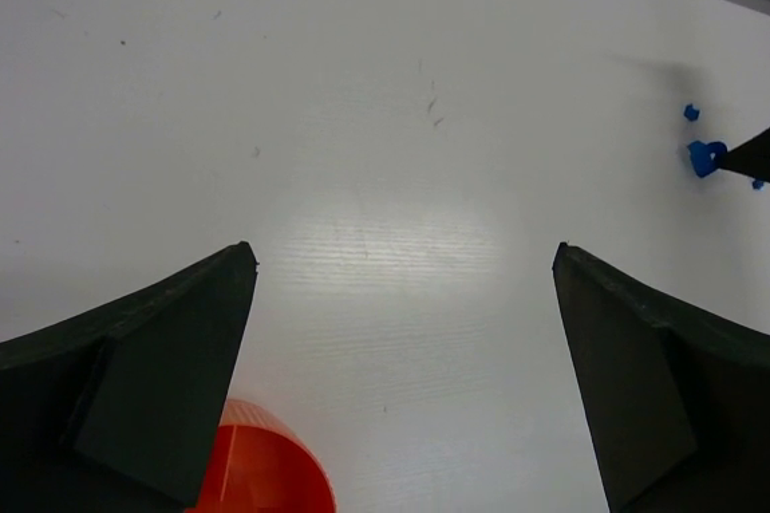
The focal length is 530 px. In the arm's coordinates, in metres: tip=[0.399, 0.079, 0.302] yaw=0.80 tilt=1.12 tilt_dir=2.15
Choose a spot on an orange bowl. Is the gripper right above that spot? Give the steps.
Orange bowl: pixel (261, 472)
Where the gripper would land: (259, 285)
Offset right in the picture ≈ 0.006 m
Offset up in the picture ≈ -0.132 m
Picture right, in the arm's axes = (cos(yaw), sin(yaw)) = (cos(0.80), sin(0.80)) = (0.697, 0.717)
Picture up, in the arm's axes = (-sin(yaw), cos(yaw)) = (-0.717, 0.697)
Move = offset right × picture right + offset up × picture up = 0.006 × (0.697, 0.717) + (-0.132) × (-0.717, 0.697) = (0.099, -0.088) m
Goal = tip + move = (0.399, 0.079) + (0.099, -0.088) = (0.498, -0.009) m
Distance to move = √(0.099² + (-0.088)²) = 0.132 m
Lined up (within 0.02 m)? 0.132 ≥ 0.02, so no
